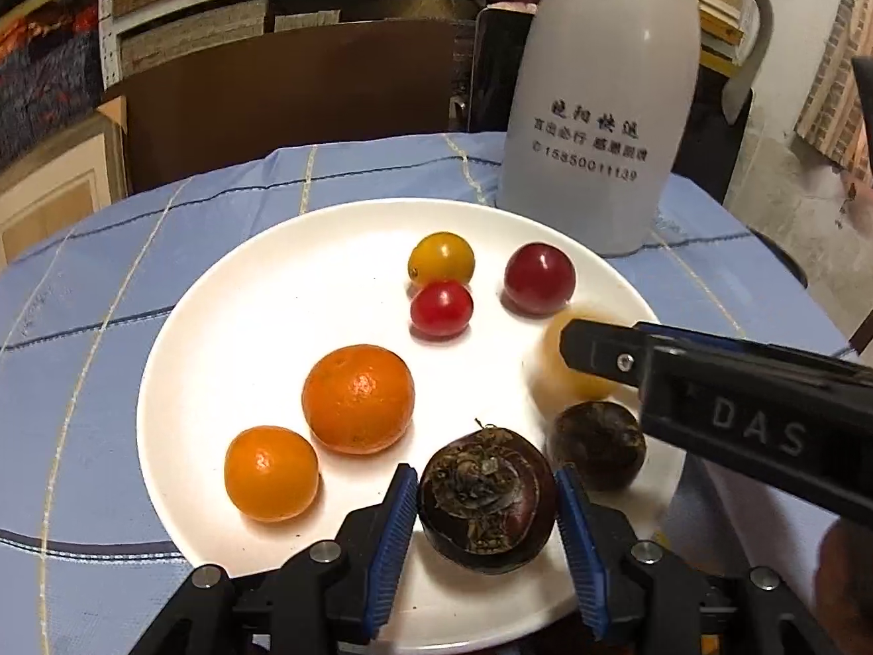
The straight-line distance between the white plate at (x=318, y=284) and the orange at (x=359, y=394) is 118 mm.
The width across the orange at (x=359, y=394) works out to 44 mm.
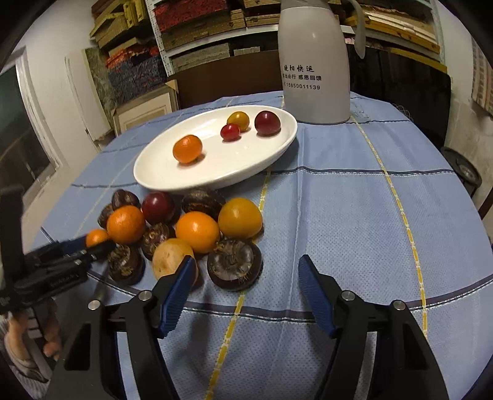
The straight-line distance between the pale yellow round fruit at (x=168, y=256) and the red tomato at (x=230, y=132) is 221 mm.
